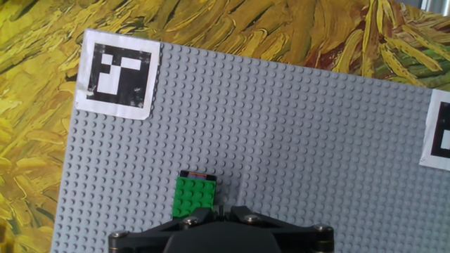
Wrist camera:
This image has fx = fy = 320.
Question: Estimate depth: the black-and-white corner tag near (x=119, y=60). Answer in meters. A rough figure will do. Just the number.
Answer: 0.28

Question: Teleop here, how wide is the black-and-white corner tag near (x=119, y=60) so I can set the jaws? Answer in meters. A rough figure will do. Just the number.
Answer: 0.07

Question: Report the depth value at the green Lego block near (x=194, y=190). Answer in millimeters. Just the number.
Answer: 264

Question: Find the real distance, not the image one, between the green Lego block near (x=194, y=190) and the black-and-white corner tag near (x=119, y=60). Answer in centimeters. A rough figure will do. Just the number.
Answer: 13

